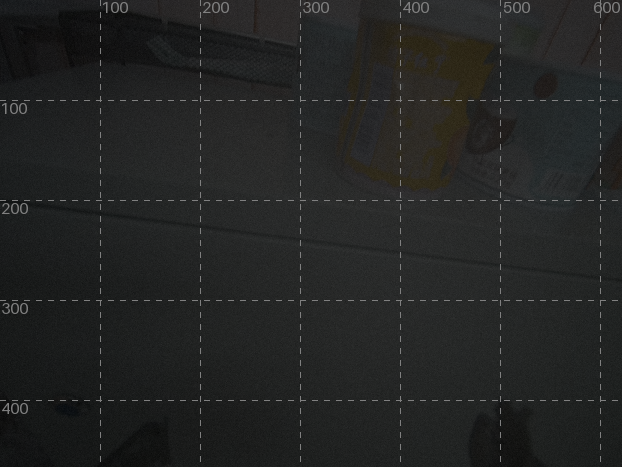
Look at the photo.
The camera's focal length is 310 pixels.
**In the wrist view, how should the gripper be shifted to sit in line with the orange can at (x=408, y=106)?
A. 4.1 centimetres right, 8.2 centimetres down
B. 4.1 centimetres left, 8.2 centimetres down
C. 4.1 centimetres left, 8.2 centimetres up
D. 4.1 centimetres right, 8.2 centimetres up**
D. 4.1 centimetres right, 8.2 centimetres up

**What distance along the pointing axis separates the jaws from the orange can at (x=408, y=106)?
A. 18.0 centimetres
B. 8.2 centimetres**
B. 8.2 centimetres

